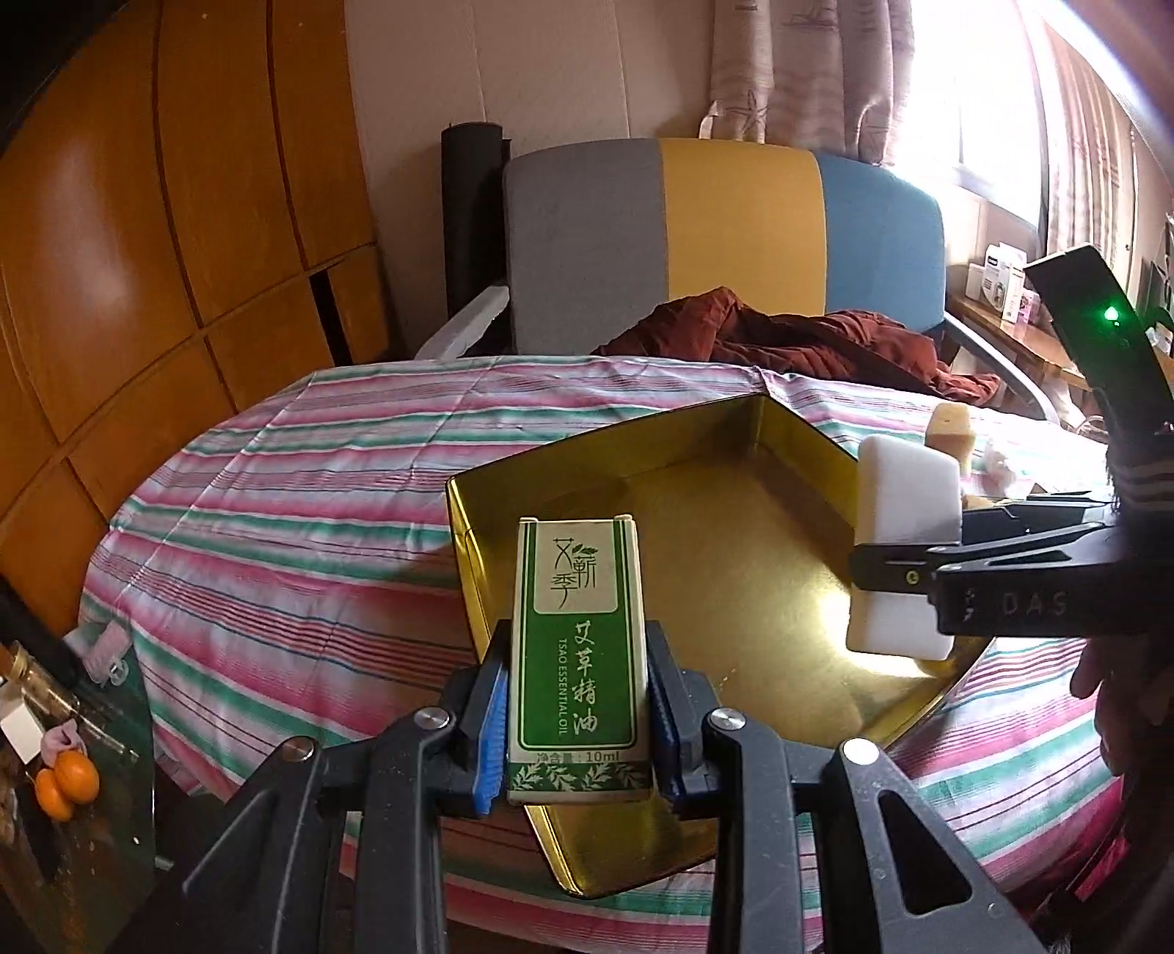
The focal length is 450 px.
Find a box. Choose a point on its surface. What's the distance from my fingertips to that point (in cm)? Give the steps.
Where the fingertips would meet: pixel (576, 630), depth: about 13.1 cm
Box: pixel (577, 664), depth: about 9.7 cm
Forward = object depth - fingertip depth = 9.7 - 13.1 = -3.4 cm
Right of the fingertips: about 0.0 cm
Down from the fingertips: about -0.1 cm
Straight-line distance = sqrt(forward^2 + right^2 + down^2) = sqrt((-3.4)^2 + 0.0^2 + (-0.1)^2) = 3.4 cm
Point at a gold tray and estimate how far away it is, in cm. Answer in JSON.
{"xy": [739, 498], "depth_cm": 33.0}
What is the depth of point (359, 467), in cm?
42.5
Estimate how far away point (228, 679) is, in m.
0.242
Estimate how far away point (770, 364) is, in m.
0.556
